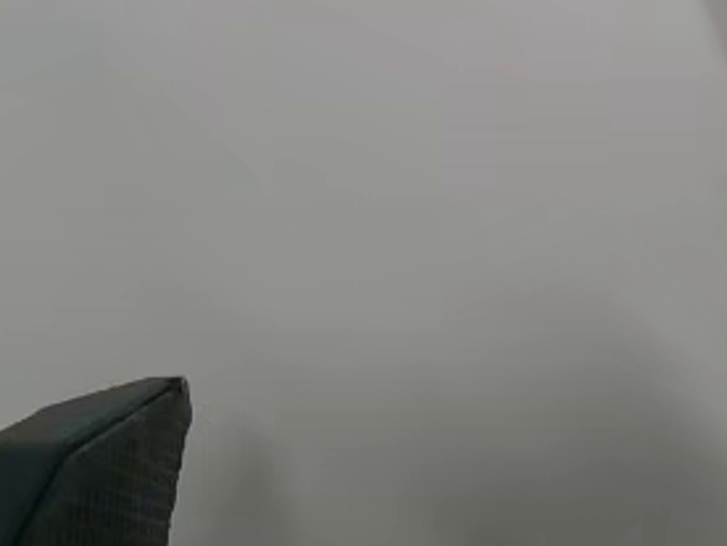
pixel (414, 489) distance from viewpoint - 12.6 centimeters
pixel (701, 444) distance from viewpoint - 12.6 centimeters
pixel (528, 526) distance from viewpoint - 12.1 centimeters
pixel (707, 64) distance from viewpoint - 18.0 centimeters
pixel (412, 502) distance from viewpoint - 12.5 centimeters
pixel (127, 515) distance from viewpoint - 8.6 centimeters
